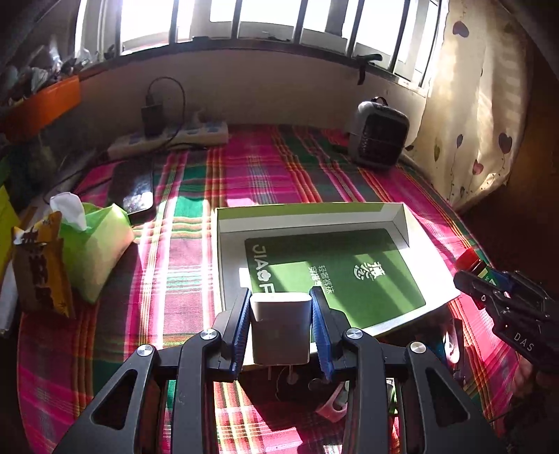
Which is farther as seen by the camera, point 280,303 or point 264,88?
point 264,88

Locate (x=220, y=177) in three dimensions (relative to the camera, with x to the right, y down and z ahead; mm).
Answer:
(-84, -87, 297)

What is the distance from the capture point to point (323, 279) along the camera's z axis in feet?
0.668

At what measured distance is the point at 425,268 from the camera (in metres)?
0.222

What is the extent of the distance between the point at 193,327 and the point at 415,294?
0.230 metres

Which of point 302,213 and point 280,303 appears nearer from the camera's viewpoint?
point 280,303

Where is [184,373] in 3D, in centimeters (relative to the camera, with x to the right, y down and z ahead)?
(-3.1, 4.5, 5.5)

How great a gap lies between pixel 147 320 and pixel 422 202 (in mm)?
458

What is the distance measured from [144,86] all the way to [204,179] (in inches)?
12.31

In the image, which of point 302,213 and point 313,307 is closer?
point 313,307

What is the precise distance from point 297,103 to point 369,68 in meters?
0.225

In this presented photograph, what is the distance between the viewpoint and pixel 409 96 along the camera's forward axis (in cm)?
44.5

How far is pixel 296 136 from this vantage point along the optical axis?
45.0 cm

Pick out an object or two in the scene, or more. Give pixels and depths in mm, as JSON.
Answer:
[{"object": "green tissue pack", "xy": [94, 241], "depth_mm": 142}, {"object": "shallow open box", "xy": [224, 224], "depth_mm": 217}, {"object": "white plug adapter", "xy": [281, 328], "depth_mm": 104}]

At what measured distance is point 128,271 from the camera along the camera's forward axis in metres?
0.178

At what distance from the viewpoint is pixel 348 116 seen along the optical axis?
1.603 feet

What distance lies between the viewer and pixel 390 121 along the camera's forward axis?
1.054 ft

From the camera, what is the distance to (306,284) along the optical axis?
0.649ft
